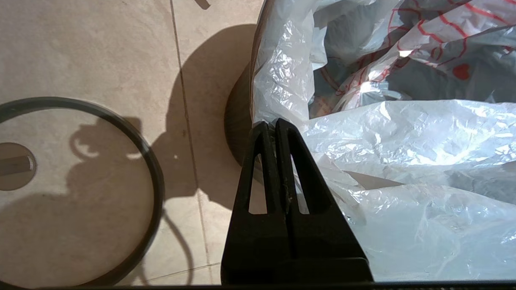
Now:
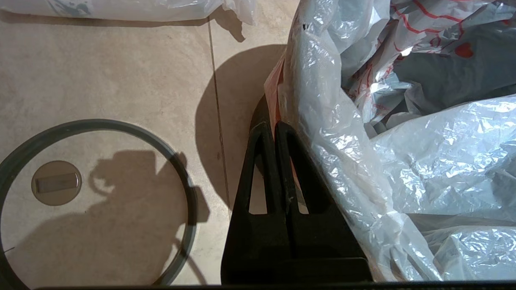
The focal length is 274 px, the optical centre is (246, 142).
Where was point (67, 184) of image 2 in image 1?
[20, 167]
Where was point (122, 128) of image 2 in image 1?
[77, 106]
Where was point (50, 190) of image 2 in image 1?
[1, 174]
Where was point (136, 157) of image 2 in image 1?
[96, 136]
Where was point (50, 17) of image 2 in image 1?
out of view
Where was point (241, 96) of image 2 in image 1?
[207, 70]
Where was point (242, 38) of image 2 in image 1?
[207, 5]
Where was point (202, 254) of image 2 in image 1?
[171, 232]
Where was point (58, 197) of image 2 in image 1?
[10, 181]
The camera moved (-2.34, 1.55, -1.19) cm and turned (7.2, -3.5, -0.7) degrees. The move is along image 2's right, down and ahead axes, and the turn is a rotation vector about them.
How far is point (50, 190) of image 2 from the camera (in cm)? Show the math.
In image 1: (1, 174)
Lens distortion: small
With the camera's turn undone = (1, 174) rotated by (-7.2, 3.5, 0.7) degrees = (24, 204)
Parallax in x = 24 - 50 = -26 px
Pixels from centre = 24 - 246 = -222 px
Depth = (focal length * move right - pixels from centre * move ahead) / parallax = (274 * (-2.34) - (-222) * (-1.19)) / (-26) = (-641.16 - 264.18) / (-26) = -905.34 / (-26) = 34.8 cm
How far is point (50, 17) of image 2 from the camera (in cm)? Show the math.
In image 1: out of view, so can't triangulate
Estimated depth ~ 37.2 cm
